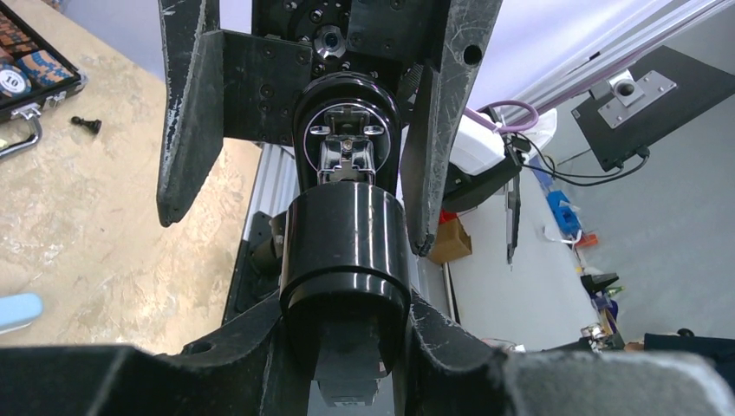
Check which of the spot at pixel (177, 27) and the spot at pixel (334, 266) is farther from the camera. Probably the spot at pixel (177, 27).
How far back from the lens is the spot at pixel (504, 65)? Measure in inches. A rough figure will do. It's roughly 29 inches from the lens.
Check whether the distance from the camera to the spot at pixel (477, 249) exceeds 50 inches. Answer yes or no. Yes.
